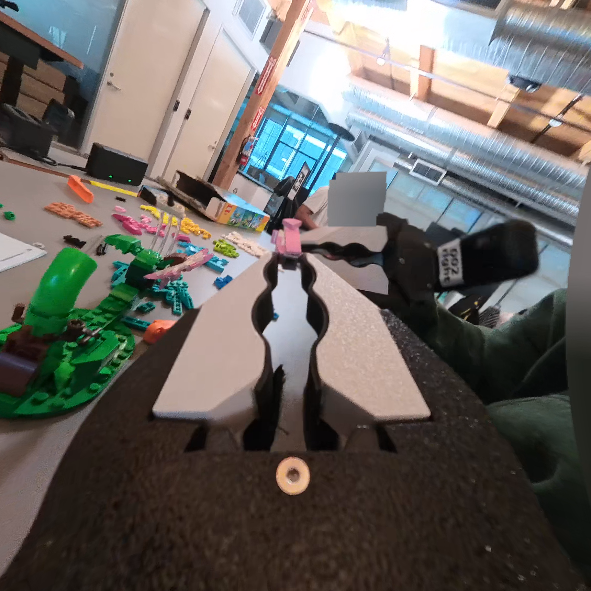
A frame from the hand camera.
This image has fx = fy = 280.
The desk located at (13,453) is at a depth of 11.6 cm.
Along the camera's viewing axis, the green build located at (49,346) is 12.8 cm out.
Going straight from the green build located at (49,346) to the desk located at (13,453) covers 4.4 cm.
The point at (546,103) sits 352.7 cm from the camera.
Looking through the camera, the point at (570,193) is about 391.8 cm away.
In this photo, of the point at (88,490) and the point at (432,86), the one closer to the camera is the point at (88,490).
